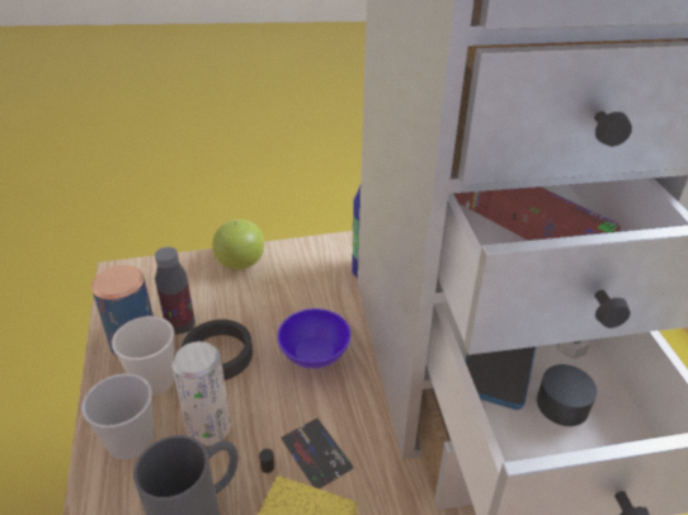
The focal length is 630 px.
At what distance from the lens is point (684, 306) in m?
0.542

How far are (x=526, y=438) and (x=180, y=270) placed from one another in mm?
503

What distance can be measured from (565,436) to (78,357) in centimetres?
143.5

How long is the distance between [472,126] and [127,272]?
1.805ft

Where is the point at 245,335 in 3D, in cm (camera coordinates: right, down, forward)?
(-13.8, 10.9, 89.3)

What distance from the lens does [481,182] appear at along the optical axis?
0.508m

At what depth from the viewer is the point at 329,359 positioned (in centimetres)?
84.0

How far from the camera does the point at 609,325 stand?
1.631ft

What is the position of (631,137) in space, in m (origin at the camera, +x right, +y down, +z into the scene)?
(0.237, -0.099, 0.502)

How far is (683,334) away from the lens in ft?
5.861

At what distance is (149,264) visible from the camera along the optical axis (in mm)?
1047

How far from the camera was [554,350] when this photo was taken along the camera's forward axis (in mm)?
710

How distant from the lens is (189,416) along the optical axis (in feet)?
2.451

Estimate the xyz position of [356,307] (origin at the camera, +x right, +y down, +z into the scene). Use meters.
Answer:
(0.019, 0.077, 0.971)

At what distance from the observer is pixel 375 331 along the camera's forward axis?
88.2 centimetres
